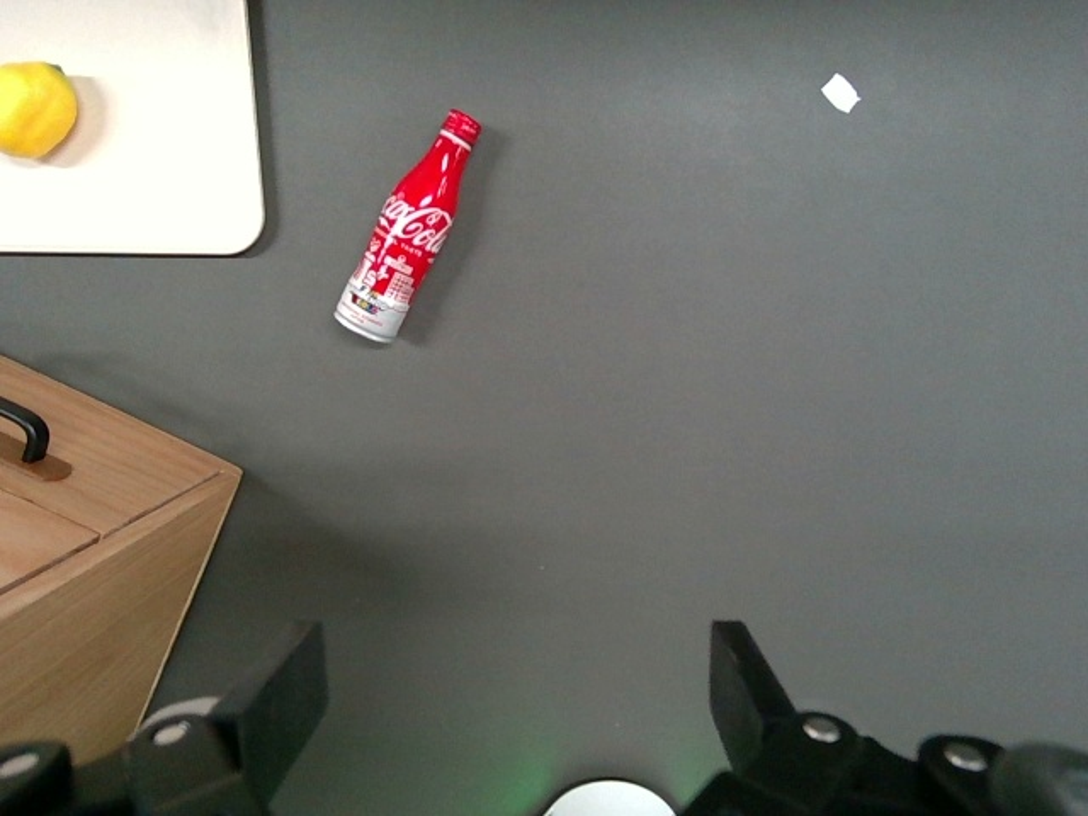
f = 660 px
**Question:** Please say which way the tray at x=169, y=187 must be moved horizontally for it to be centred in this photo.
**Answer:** right

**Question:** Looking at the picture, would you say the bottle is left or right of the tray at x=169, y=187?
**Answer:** right

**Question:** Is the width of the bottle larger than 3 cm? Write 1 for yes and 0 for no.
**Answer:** 1

